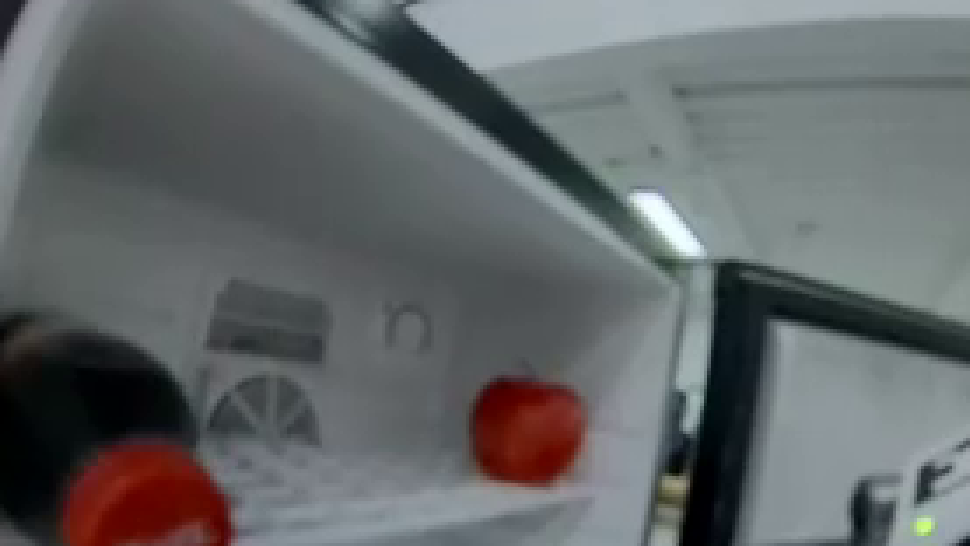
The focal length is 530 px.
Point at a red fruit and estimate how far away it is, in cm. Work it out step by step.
Pixel: (527, 428)
Edge pixels: (474, 432), (583, 432)
Span in the image = 583 - 474 = 109 px
Real span ≈ 7.1 cm
Distance = focal length × real span / span in the image = 530 × 7.1 / 109 = 34.5 cm
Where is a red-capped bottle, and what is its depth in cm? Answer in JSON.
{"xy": [82, 428], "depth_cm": 9.6}
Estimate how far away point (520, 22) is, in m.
2.167
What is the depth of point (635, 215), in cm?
31.1
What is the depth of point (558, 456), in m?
0.340
